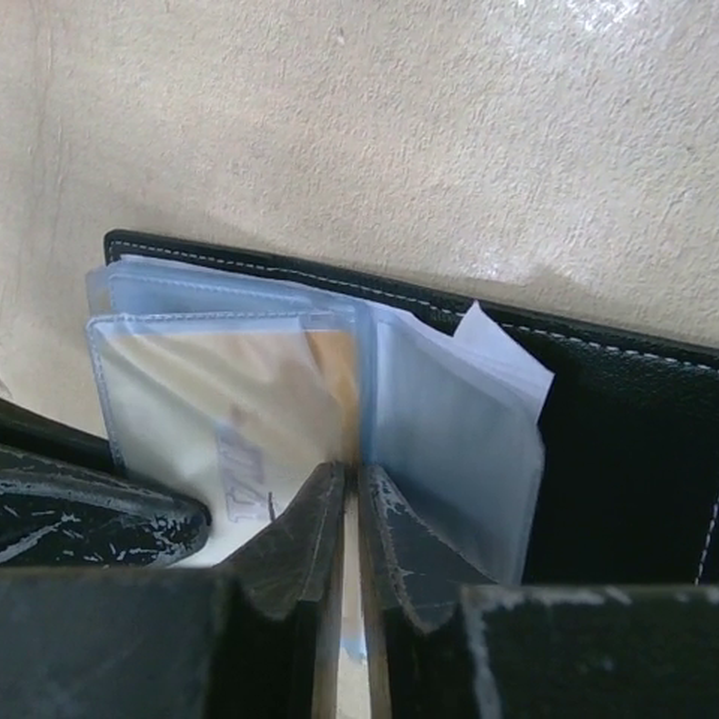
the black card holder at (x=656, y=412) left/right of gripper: right
